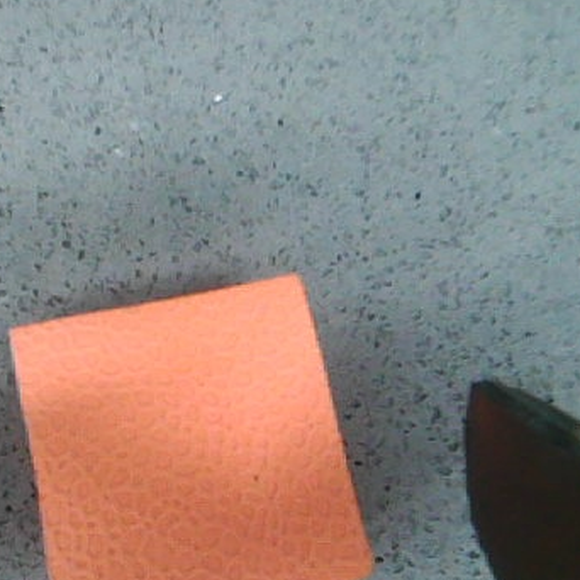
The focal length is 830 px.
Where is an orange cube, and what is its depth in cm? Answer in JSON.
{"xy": [185, 458], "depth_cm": 15.4}
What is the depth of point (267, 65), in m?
0.253
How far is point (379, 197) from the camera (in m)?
0.242
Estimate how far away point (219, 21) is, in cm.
25.7
